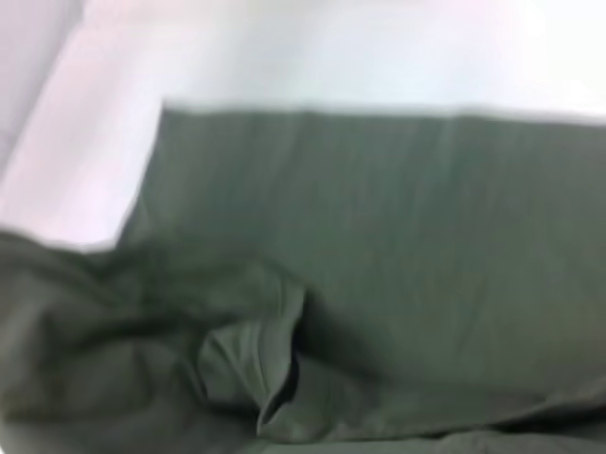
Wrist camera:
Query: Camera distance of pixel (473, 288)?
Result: approx. 37.8 centimeters
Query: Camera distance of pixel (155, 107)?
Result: approx. 67.0 centimeters
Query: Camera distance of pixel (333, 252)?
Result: approx. 45.3 centimeters
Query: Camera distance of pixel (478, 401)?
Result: approx. 34.6 centimeters
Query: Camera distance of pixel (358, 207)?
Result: approx. 45.6 centimeters
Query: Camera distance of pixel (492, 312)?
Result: approx. 36.6 centimeters
